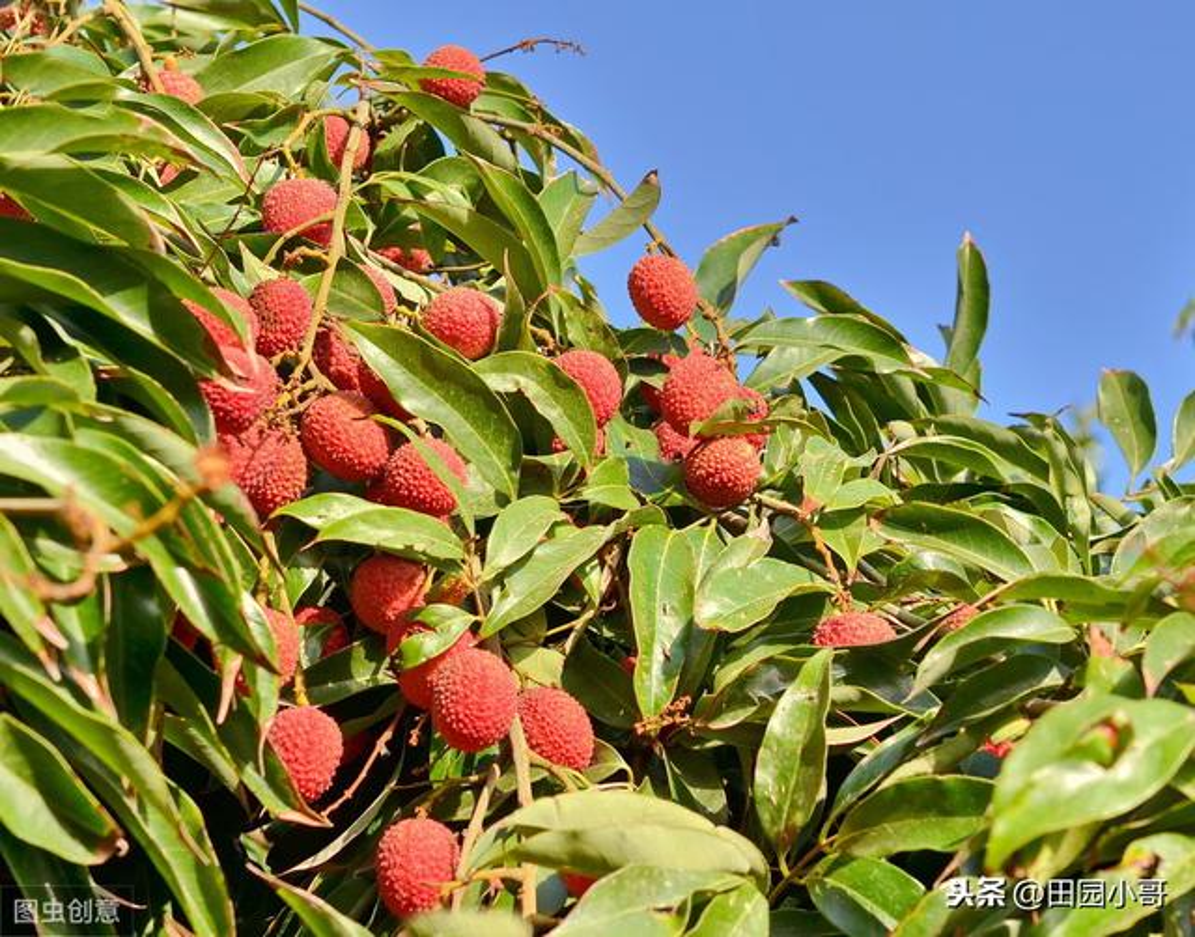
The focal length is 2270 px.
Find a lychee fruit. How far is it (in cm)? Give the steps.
Pixel: (415, 865)
Edges: (398, 915), (430, 820)
Span in the image = √((430 − 398)² + (915 − 820)²) = 100 px
Real span ≈ 3.3 cm
Distance from the camera = focal length × real span ÷ span in the image = 2270 × 3.3 ÷ 100 = 74.9 cm
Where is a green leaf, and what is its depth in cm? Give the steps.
Pixel: (794, 756)
Edges: (777, 853), (818, 652)
Span in the image = √((818 − 777)² + (853 − 652)²) = 205 px
Real span ≈ 6.9 cm
Distance from the camera = focal length × real span ÷ span in the image = 2270 × 6.9 ÷ 205 = 76.4 cm
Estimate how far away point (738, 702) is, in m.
0.804
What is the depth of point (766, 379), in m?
0.968
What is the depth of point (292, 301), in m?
0.820
